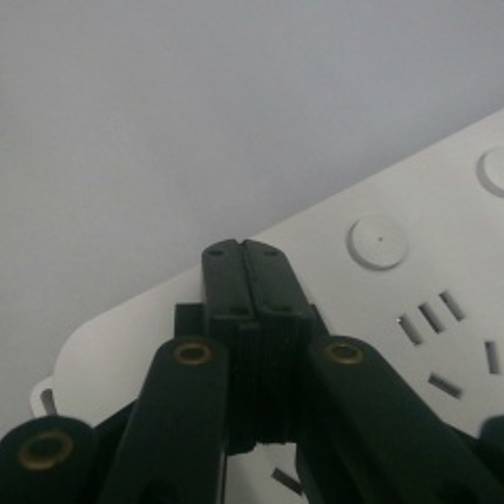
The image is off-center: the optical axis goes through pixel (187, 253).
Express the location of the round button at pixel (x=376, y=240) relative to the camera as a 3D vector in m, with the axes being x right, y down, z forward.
[0.047, -0.003, 0.112]

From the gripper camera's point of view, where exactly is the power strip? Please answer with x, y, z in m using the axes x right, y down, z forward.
[0.068, 0.002, 0.111]

